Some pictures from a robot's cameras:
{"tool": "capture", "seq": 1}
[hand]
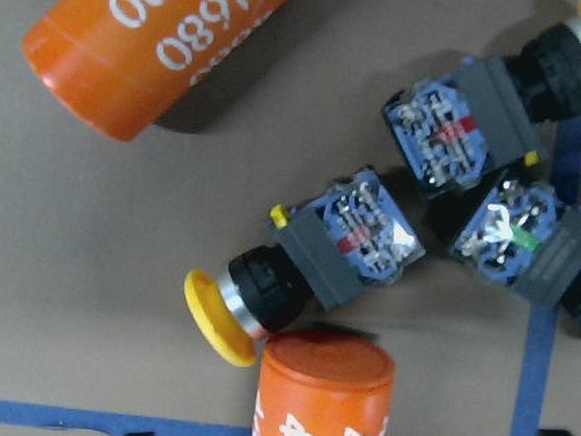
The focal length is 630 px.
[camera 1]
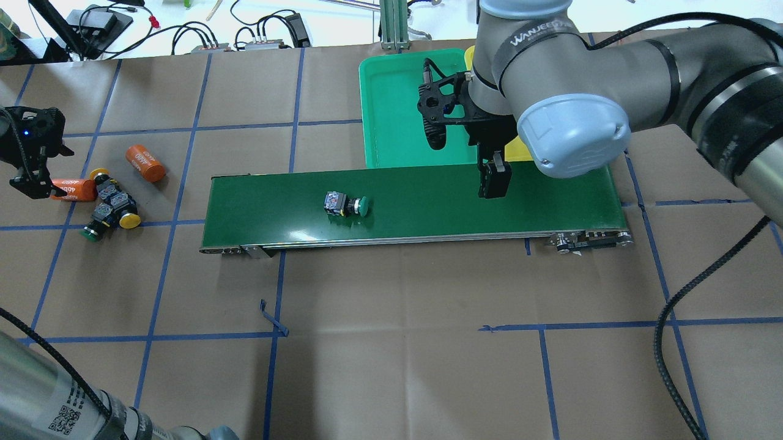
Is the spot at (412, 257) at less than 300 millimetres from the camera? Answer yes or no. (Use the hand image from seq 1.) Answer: Yes
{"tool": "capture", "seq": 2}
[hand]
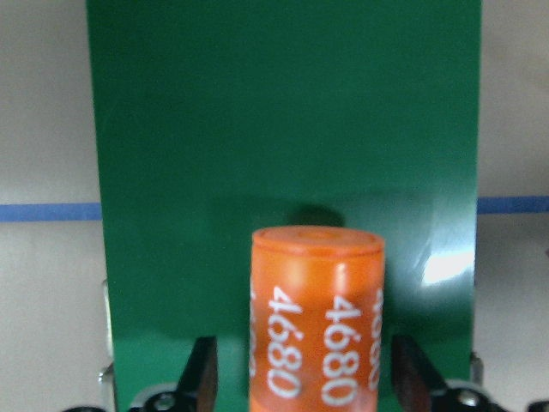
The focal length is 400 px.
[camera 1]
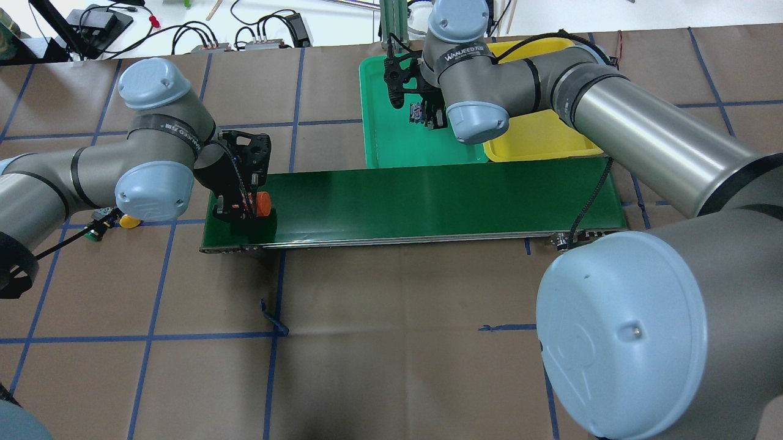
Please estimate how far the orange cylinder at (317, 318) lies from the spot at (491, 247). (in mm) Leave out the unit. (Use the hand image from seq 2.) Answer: 162
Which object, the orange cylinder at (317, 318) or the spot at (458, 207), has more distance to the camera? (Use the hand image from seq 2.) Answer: spot at (458, 207)
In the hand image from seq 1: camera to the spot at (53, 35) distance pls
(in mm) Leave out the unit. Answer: 182
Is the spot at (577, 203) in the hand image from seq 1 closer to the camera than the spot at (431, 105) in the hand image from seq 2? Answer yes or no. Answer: No
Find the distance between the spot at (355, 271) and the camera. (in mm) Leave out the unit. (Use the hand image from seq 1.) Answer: 200
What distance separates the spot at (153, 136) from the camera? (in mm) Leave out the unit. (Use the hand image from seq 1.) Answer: 228
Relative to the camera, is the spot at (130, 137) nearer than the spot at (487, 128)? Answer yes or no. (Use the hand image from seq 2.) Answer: Yes
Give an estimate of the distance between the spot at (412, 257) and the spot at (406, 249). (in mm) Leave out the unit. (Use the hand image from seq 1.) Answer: 3
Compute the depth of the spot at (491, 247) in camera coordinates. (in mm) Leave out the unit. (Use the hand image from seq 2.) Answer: 238
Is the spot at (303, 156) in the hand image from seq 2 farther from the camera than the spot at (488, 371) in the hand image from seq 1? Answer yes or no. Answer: No
